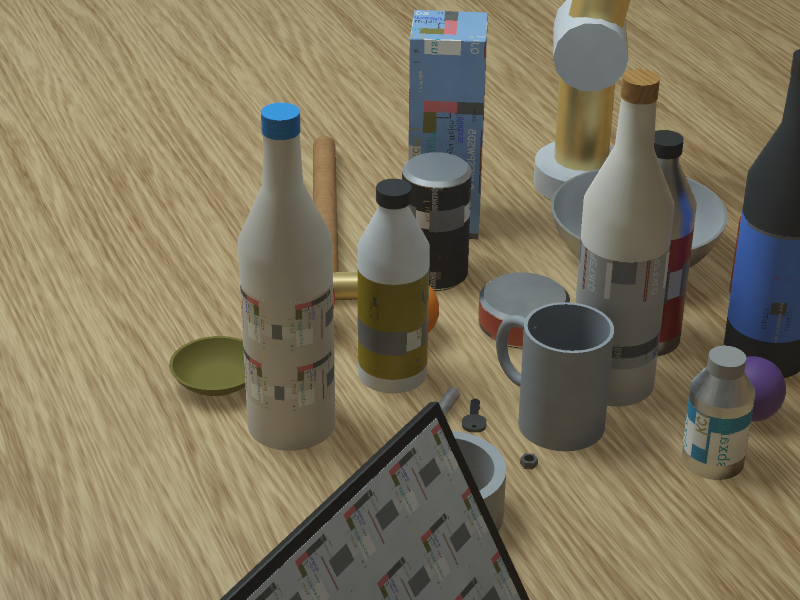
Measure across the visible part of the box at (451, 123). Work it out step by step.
True size ≈ 7.4 cm
Edge pixels: (409, 122), (483, 125)
Apparent size = sqrt((483 - 409)^2 + (125 - 122)^2) = 74 px
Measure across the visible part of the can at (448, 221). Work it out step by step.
True size ≈ 13.0 cm
Edge pixels: (431, 152), (463, 280)
Apparent size = sqrt((463 - 431)^2 + (280 - 152)^2) = 132 px
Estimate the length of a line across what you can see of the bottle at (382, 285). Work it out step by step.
True size ≈ 6.1 cm
Edge pixels: (357, 285), (428, 285)
Apparent size = 428 - 357 = 71 px
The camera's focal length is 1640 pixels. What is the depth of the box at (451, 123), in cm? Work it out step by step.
Depth = focal length * true size / apparent size = 1640 * 7.4 / 74 = 164.0 cm
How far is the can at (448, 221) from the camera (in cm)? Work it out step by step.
Depth = focal length * true size / apparent size = 1640 * 13.0 / 132 = 161.5 cm
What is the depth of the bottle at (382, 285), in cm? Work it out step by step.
Depth = focal length * true size / apparent size = 1640 * 6.1 / 71 = 140.9 cm
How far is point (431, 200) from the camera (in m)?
1.542
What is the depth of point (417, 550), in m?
1.112
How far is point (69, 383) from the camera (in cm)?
147.1
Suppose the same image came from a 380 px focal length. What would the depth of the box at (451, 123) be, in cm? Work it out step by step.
Depth = focal length * true size / apparent size = 380 * 7.4 / 74 = 38.0 cm
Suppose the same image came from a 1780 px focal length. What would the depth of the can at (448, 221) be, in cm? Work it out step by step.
Depth = focal length * true size / apparent size = 1780 * 13.0 / 132 = 175.3 cm
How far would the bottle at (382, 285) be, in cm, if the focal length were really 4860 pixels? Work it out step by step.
Depth = focal length * true size / apparent size = 4860 * 6.1 / 71 = 417.5 cm
